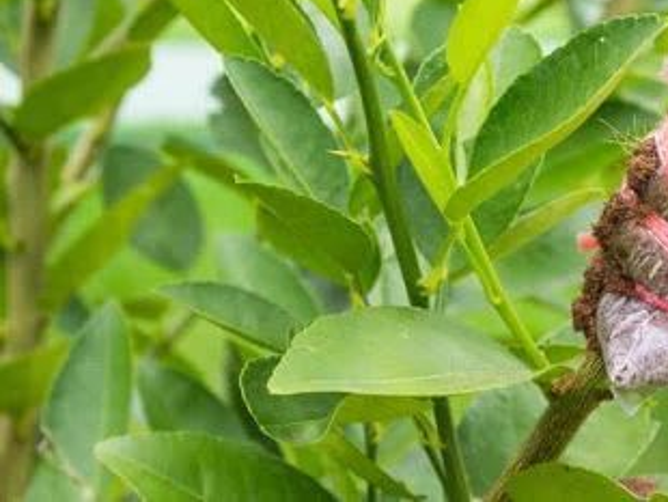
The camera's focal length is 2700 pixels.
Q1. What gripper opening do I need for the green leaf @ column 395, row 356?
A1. 0.9 inches

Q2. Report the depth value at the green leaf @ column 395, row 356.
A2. 29.7 inches

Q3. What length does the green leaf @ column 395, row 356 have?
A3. 2.7 inches

